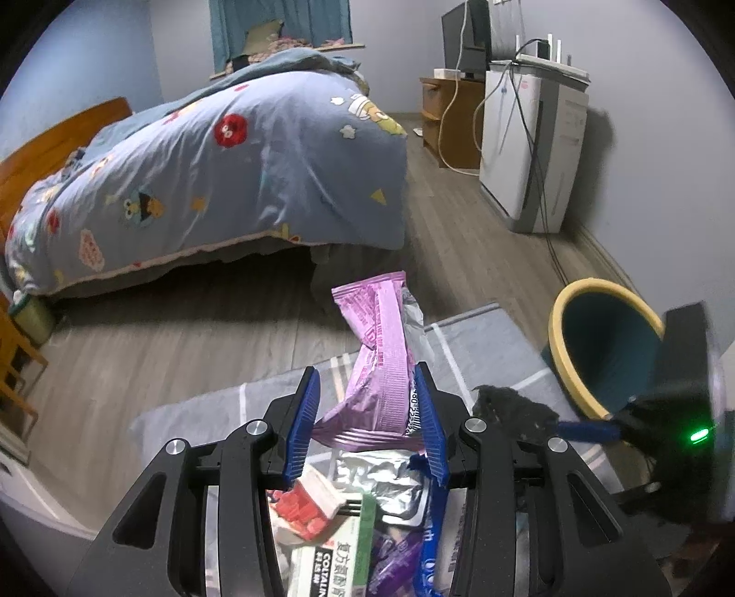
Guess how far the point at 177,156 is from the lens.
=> About 18.1 in from the camera.
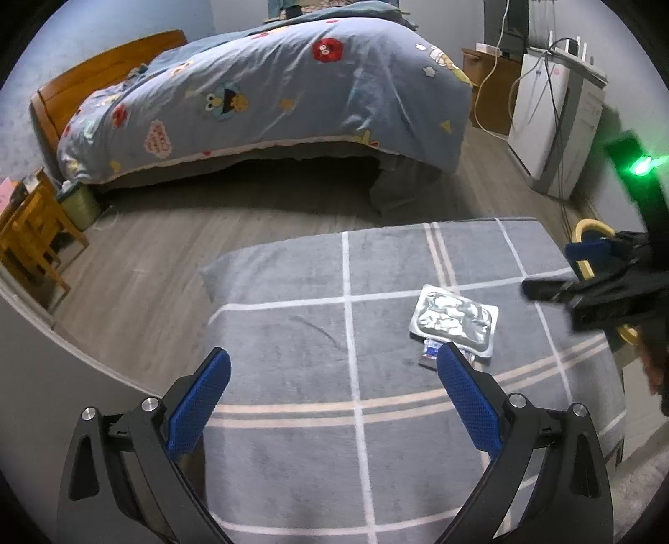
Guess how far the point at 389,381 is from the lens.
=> About 9.0 in from the camera.
